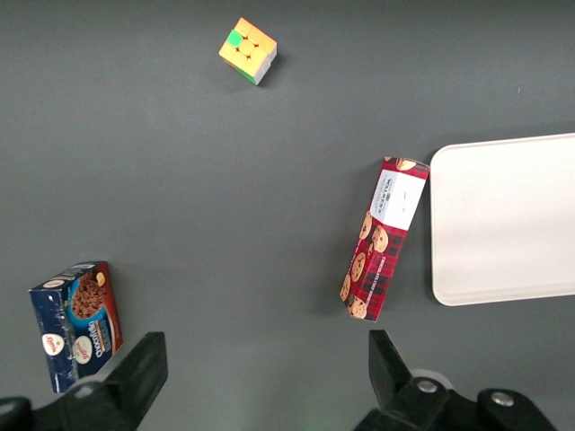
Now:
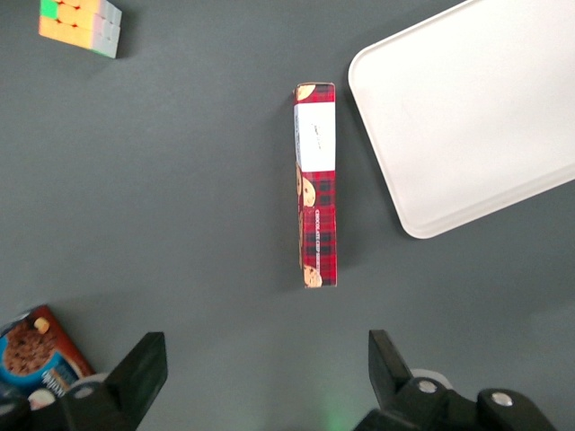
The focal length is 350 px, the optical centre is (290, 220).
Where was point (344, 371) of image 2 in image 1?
[341, 400]
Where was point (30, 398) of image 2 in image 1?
[76, 341]
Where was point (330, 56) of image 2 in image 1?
[421, 140]
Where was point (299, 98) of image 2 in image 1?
[401, 168]
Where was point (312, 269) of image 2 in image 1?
[361, 303]
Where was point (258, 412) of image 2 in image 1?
[252, 417]
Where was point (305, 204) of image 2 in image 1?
[376, 249]
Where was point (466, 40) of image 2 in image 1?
[524, 164]
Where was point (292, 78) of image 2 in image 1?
[386, 147]
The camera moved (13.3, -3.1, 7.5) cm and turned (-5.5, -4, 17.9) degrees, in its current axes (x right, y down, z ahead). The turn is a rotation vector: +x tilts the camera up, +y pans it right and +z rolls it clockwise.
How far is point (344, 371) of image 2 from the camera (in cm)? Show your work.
Match in image 1: (341, 400)
Lens distortion: small
Without the rotation = (341, 400) rotated by (5.5, 4, -17.9) degrees = (410, 336)
Parallax in x = 410 − 344 = 66 px
Pixels from centre = 410 − 290 = 120 px
Depth = (focal length × move right − pixels from centre × move ahead) ÷ parallax = (350 × 13.3 − 120 × 7.5) ÷ 66 = (4655 − 900) ÷ 66 = 3755 ÷ 66 = 56.9 cm
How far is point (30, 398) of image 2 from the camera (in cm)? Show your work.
Match in image 1: (76, 341)
Lens distortion: small
Without the rotation = (76, 341) rotated by (5.5, 4, -17.9) degrees = (153, 353)
Parallax in x = 153 − 30 = 123 px
Pixels from centre = 153 − 290 = -137 px
Depth = (focal length × move right − pixels from centre × move ahead) ÷ parallax = (350 × 13.3 − (-137) × 7.5) ÷ 123 = (4655 − (-1027.5)) ÷ 123 = 5682.5 ÷ 123 = 46.2 cm
